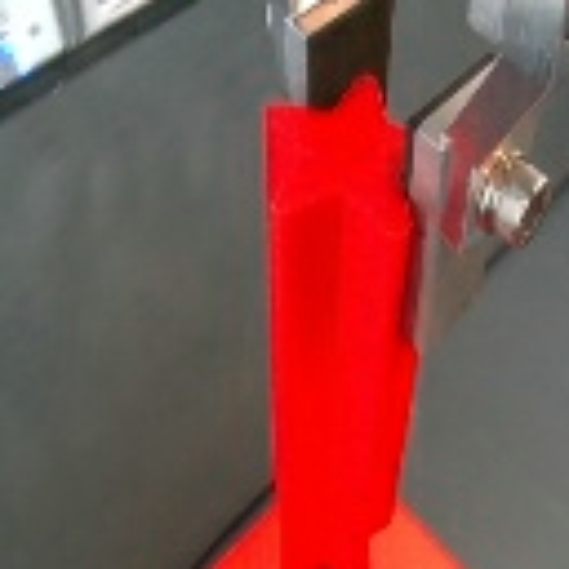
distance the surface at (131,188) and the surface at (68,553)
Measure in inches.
6.0 inches.

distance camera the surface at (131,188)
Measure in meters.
0.402 meters.

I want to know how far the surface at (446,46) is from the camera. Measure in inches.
20.5 inches.

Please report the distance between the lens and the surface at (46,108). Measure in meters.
0.385 meters.

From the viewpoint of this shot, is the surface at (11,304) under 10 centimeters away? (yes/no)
No.

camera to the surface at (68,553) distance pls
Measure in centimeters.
36.7 centimeters.

